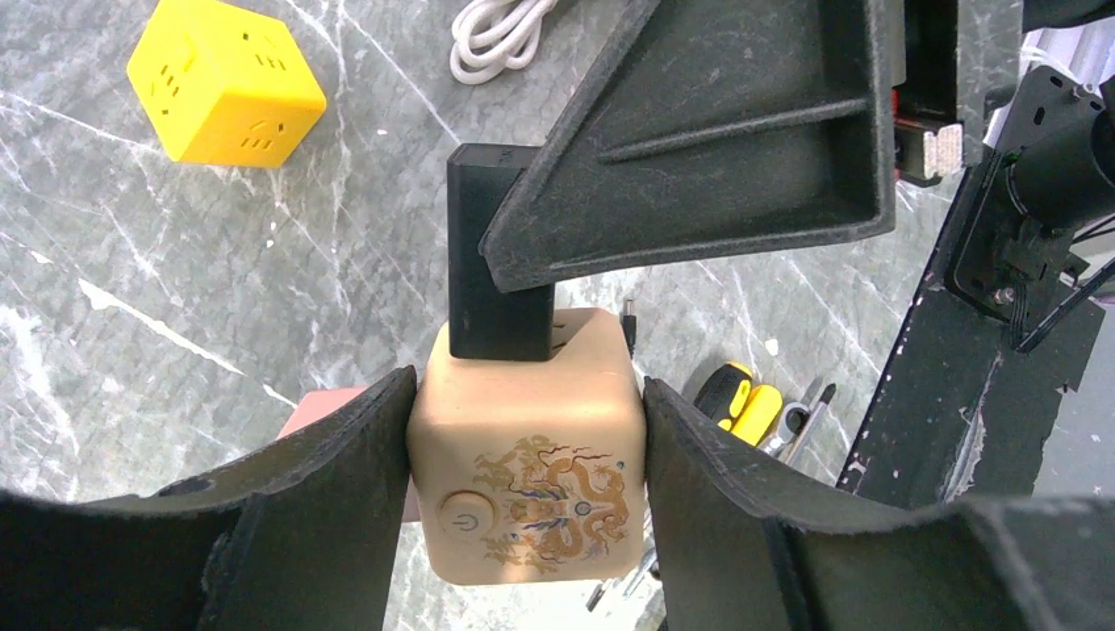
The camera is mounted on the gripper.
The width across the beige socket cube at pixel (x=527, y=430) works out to 54 mm.
